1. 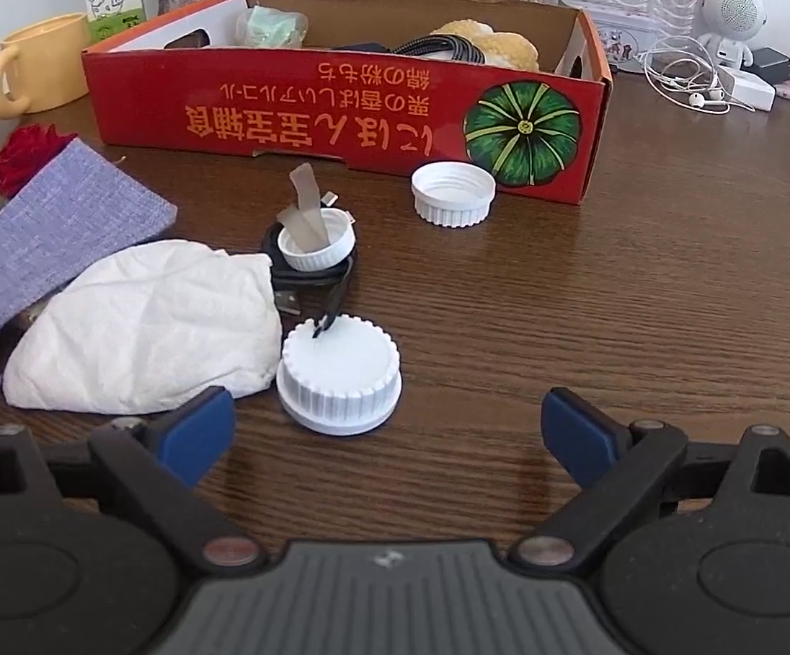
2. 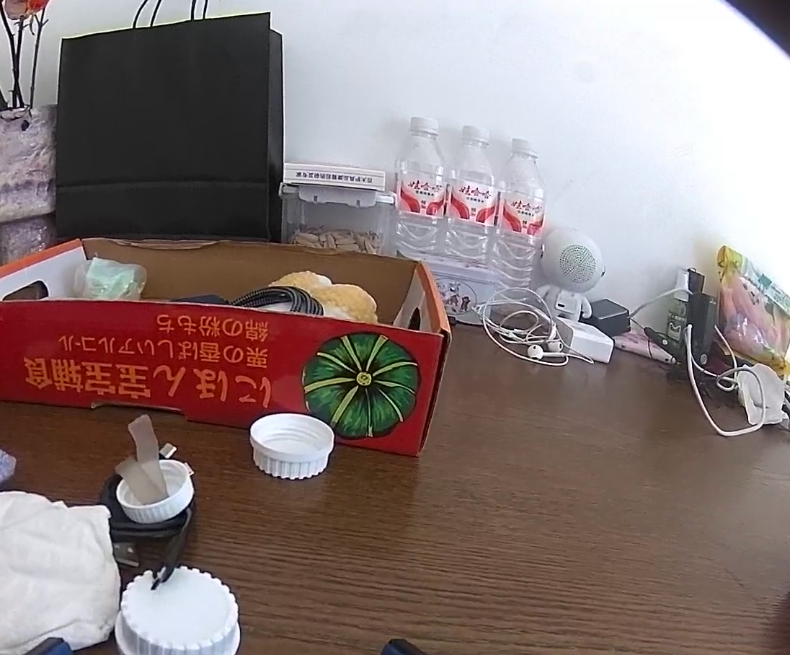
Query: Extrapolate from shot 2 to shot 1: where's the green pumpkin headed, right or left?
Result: Right.
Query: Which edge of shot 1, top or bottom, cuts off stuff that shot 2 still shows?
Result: Top.
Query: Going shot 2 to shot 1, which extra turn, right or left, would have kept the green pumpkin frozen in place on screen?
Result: Right.
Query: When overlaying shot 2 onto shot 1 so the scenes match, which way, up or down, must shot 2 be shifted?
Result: Up.
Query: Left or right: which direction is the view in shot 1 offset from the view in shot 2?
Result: Left.
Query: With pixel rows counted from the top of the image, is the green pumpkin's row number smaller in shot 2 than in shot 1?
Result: No.
